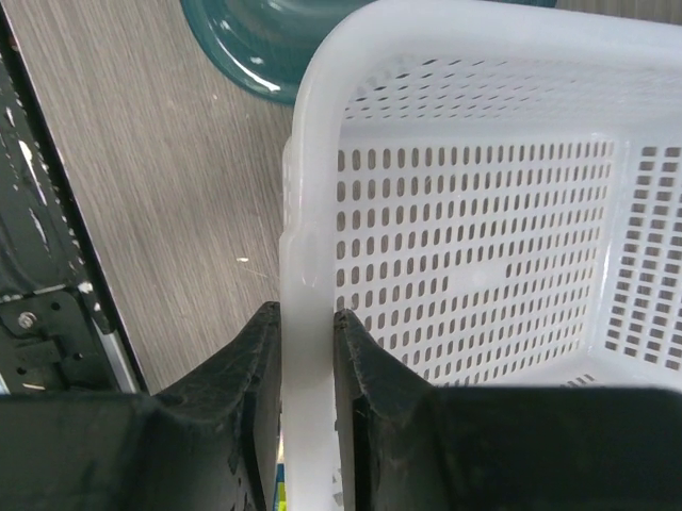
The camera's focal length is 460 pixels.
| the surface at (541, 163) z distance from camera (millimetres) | 280 |
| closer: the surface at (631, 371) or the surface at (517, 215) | surface at (517, 215) |
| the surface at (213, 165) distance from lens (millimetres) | 306 |
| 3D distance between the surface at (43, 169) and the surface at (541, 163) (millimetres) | 312 |
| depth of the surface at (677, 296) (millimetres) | 315 |
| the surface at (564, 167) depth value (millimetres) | 290 |
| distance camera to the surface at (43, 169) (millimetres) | 287 |
